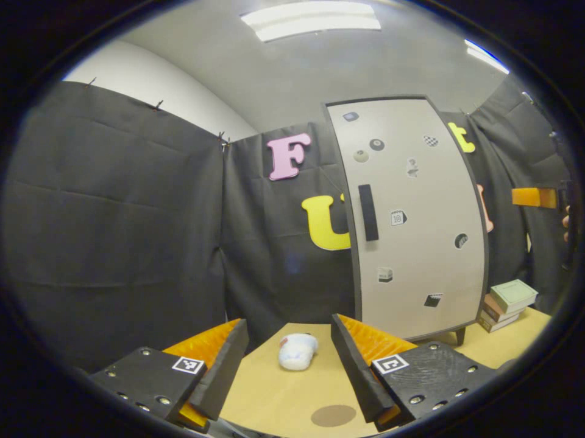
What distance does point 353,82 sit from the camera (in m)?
1.766

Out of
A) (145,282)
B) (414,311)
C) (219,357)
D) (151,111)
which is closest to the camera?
(219,357)

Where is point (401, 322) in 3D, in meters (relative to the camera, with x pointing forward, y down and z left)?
(0.367, 0.291, -0.275)

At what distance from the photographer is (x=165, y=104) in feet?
3.817

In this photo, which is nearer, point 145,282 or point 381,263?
point 381,263

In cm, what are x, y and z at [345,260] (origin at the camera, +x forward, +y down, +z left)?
(91.5, 22.9, -26.0)

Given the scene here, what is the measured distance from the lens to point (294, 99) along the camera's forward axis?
219.3 cm

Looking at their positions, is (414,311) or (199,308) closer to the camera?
(414,311)

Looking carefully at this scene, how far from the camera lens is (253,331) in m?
0.984

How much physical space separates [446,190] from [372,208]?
8.16 inches

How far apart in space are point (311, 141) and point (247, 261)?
914 mm

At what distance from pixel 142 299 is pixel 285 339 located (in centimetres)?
61.0

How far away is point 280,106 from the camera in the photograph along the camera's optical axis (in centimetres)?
234.9

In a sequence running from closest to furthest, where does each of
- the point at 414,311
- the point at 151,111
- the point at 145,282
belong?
the point at 414,311, the point at 145,282, the point at 151,111

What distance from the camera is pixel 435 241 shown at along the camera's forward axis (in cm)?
35.9

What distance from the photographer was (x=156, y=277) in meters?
0.671

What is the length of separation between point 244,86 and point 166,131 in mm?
1684

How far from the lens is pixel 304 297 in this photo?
0.949 m

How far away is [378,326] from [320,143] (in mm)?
1115

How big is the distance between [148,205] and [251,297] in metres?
0.782

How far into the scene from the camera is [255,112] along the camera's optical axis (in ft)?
8.053

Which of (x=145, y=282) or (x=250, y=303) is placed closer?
(x=145, y=282)

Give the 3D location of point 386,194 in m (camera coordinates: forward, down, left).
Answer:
(0.429, -0.068, -0.226)
